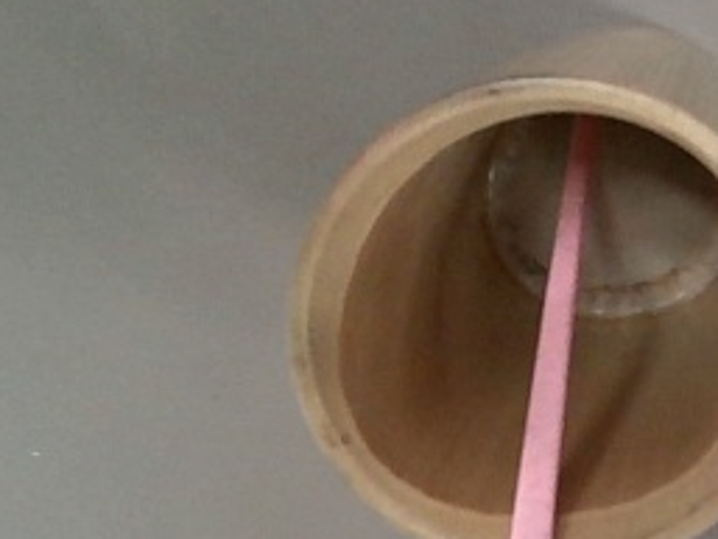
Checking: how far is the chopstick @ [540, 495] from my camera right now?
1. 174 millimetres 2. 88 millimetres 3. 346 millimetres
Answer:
1. 174 millimetres
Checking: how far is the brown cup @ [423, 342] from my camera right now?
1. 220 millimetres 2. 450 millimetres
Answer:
1. 220 millimetres
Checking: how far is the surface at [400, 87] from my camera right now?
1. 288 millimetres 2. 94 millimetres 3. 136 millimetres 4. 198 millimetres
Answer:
1. 288 millimetres
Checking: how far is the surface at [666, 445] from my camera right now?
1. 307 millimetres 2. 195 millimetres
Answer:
2. 195 millimetres
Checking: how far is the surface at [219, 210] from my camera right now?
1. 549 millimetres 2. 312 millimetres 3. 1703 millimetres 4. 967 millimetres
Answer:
2. 312 millimetres
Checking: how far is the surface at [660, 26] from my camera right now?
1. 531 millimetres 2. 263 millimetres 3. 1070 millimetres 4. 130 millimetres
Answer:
2. 263 millimetres
